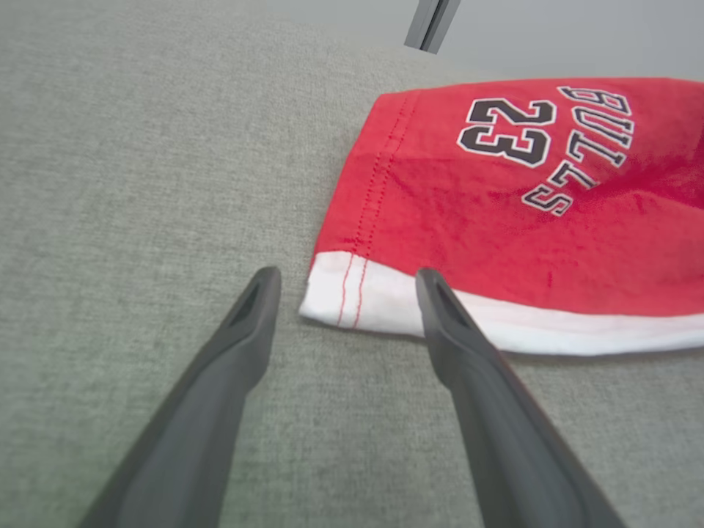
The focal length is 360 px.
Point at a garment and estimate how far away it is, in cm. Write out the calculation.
Position in the image: (606, 202)
Edge pixels: (565, 79), (565, 353)
Size in the image = 353 − 79 = 274 px
Actual size ≈ 11.2 cm
Distance = focal length × actual size / size in the image = 360 × 11.2 / 274 = 14.7 cm
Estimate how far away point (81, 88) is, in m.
0.147
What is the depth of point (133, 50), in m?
0.176
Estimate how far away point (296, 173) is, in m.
0.148
